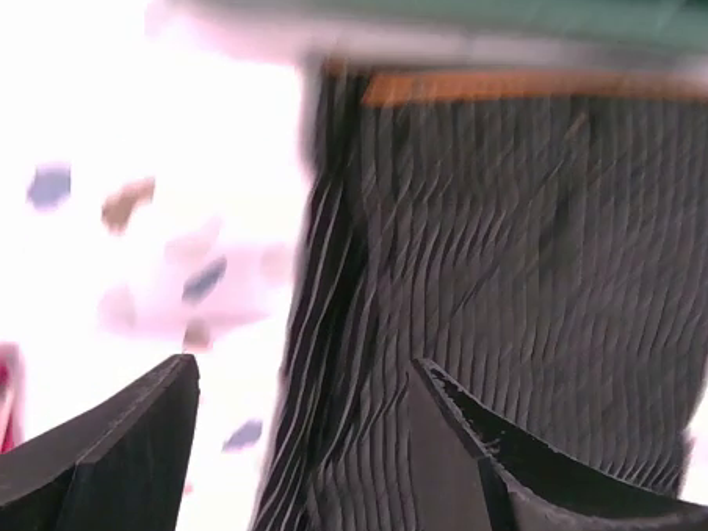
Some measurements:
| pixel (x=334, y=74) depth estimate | 19.0 centimetres. |
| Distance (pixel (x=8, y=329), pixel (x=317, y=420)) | 10.3 centimetres. |
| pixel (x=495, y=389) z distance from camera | 22.8 centimetres. |
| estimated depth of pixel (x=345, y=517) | 22.2 centimetres. |
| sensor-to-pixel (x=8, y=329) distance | 17.9 centimetres. |
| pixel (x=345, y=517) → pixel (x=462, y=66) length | 16.2 centimetres. |
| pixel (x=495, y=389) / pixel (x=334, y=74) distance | 12.6 centimetres. |
